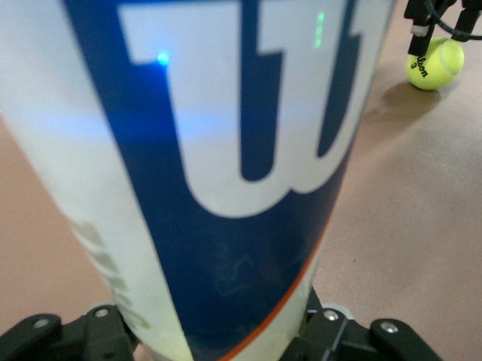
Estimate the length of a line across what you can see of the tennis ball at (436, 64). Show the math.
Physical size ~ 5.2 cm
Endpoints: (427, 52), (449, 81)
Size in pixels = sqrt((449 - 427)**2 + (81 - 52)**2) = 36 px
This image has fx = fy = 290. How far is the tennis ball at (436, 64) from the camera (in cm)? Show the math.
Depth = focal length * physical size / size in pixels = 290 * 5.2 / 36 = 41.9 cm
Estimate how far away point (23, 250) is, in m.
0.231
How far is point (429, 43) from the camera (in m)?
0.391
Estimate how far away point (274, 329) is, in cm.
10.0
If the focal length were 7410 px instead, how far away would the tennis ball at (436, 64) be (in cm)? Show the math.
Depth = focal length * physical size / size in pixels = 7410 * 5.2 / 36 = 1070.3 cm
